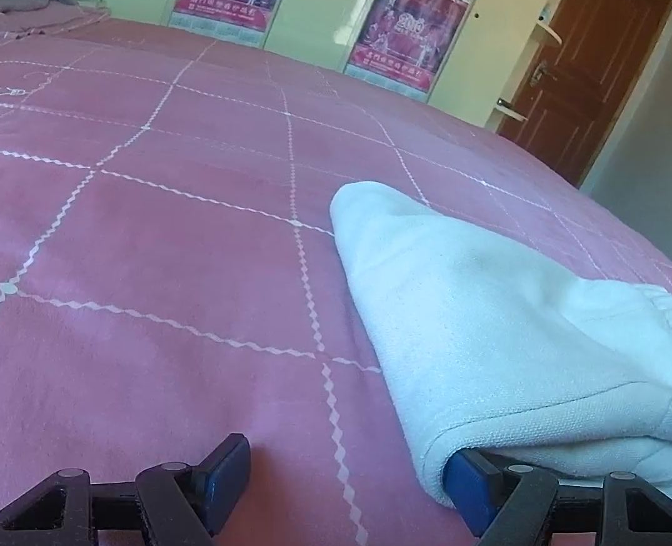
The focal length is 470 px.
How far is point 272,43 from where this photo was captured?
178.9cm

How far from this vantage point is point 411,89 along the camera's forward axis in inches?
80.00

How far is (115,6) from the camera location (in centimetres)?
152.8

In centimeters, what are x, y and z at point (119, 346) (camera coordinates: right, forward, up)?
(-8.5, 17.1, -2.7)

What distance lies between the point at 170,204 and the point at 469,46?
2.070 metres

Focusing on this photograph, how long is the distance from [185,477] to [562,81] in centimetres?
313.6

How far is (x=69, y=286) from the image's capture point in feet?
0.618

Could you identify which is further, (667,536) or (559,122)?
(559,122)

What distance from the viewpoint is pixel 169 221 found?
27.6cm

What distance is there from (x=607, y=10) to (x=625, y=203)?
4.282 ft

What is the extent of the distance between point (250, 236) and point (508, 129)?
2.783 metres

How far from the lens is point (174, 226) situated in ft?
0.893

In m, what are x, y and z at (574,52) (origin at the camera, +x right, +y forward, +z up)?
(1.463, 2.460, 1.434)

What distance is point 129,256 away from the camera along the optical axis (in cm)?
22.7

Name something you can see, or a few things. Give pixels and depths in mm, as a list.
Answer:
- brown door (589, 58): 2501 mm
- pink bedspread (95, 277): 201 mm

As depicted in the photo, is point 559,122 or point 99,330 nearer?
point 99,330

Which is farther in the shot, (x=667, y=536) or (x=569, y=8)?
(x=569, y=8)

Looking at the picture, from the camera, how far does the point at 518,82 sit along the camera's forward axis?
2.506 meters
